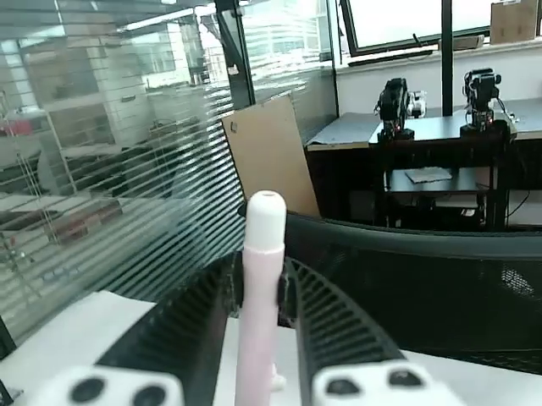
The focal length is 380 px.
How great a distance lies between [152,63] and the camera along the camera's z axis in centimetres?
93.7

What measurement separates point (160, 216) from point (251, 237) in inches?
34.96

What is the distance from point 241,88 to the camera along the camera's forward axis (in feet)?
4.08

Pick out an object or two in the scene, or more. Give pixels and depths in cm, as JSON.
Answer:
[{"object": "pale pen", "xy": [263, 221], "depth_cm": 13.0}]

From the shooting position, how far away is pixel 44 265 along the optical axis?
71.9 centimetres

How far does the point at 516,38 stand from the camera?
1.79 metres

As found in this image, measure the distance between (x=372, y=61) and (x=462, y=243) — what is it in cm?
181.1

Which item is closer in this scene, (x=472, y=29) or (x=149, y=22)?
(x=149, y=22)

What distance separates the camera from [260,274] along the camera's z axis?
133 millimetres

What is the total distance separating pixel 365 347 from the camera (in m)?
0.09

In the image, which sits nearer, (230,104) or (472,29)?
(230,104)

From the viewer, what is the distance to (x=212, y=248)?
116.4 cm

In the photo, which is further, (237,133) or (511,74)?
(511,74)

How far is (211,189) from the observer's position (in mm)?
1151

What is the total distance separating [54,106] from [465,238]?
2.431 feet

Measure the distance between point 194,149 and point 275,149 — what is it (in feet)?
0.89

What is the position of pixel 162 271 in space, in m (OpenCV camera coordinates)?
(-0.300, 0.175, 0.976)

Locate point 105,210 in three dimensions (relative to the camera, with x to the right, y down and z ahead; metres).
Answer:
(-0.378, 0.015, 0.831)
